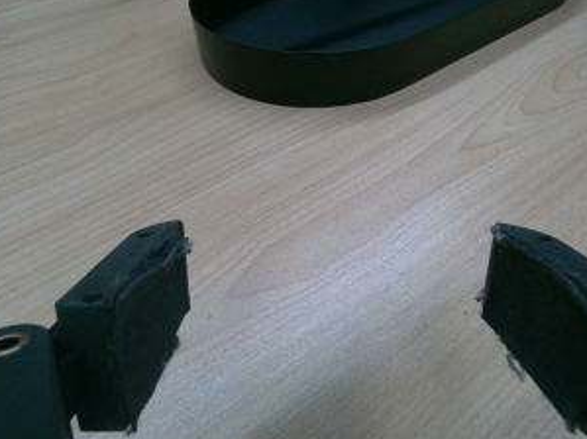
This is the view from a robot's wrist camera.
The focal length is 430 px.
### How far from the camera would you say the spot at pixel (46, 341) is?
6.3 cm

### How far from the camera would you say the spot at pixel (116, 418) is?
7.1 cm

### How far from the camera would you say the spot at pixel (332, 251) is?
16.6 cm

